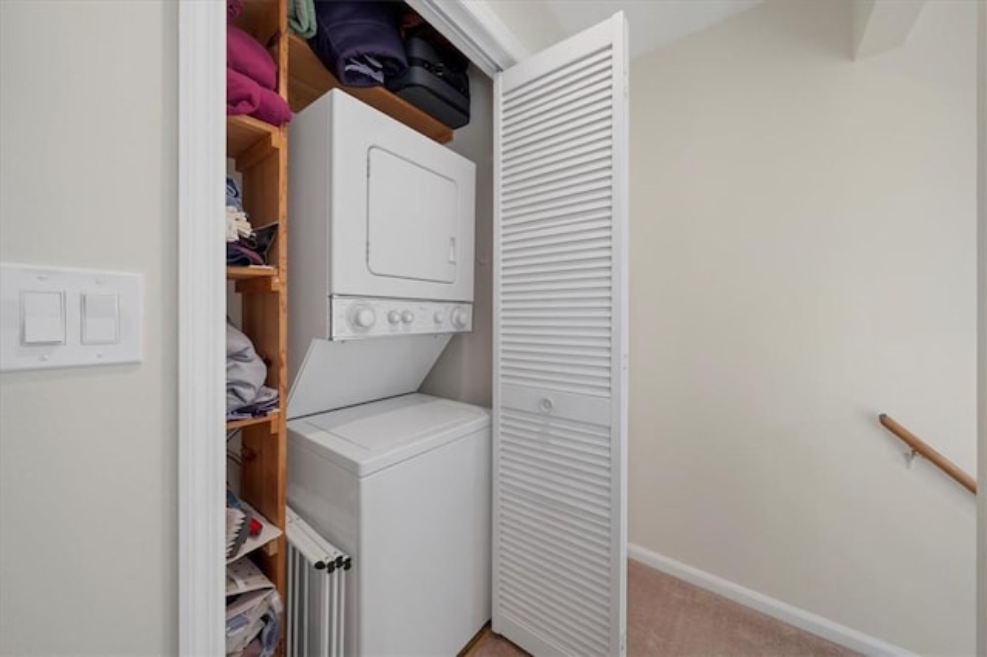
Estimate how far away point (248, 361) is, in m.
1.146
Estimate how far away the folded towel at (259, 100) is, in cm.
107.9
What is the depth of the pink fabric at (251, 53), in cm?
109.2
